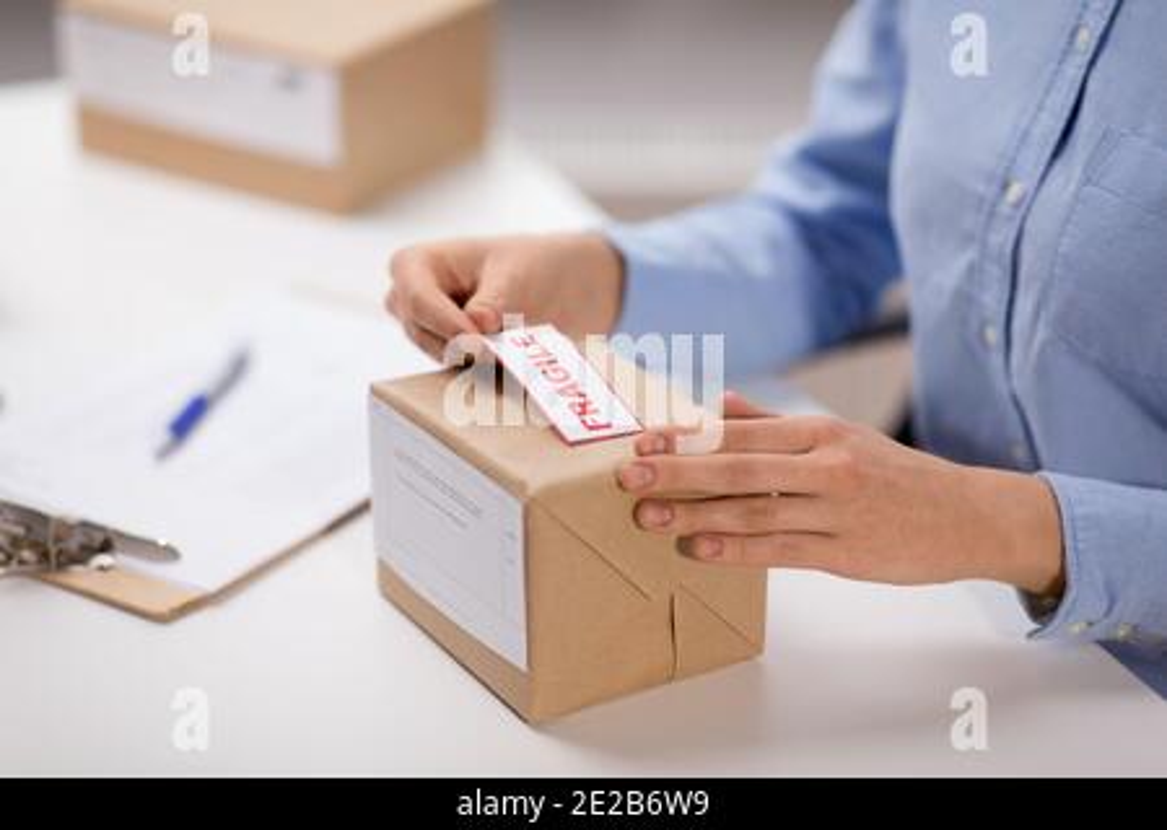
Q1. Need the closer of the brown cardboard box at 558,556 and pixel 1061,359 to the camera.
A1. That's the brown cardboard box at 558,556.

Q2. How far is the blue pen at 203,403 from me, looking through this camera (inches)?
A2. 61.4 inches or so.

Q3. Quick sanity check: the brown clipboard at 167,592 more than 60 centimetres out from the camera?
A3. yes

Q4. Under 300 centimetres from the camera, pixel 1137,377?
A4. yes

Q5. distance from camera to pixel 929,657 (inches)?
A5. Roughly 54.5 inches.

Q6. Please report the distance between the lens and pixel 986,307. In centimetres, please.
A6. The camera is 152.4 centimetres from pixel 986,307.

